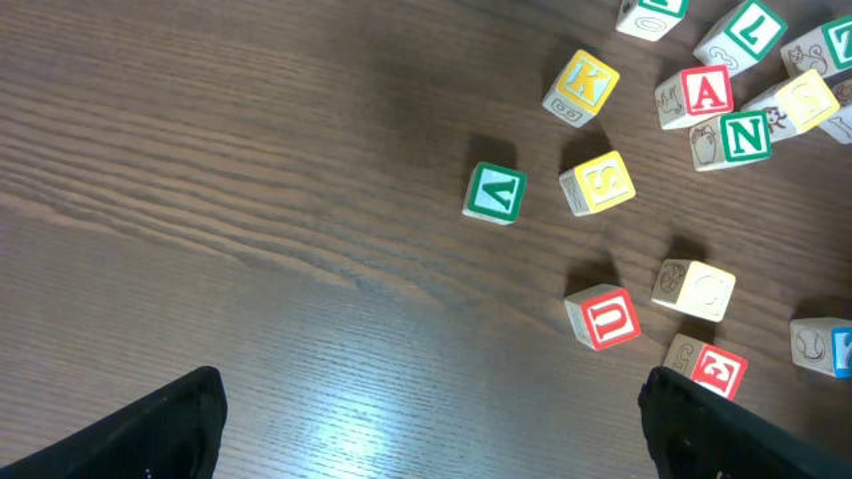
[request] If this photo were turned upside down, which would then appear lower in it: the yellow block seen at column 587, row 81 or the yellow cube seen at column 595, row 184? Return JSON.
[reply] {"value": "the yellow block"}
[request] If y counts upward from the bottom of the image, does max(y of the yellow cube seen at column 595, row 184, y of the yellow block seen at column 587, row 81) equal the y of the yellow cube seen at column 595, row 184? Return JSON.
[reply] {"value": "no"}
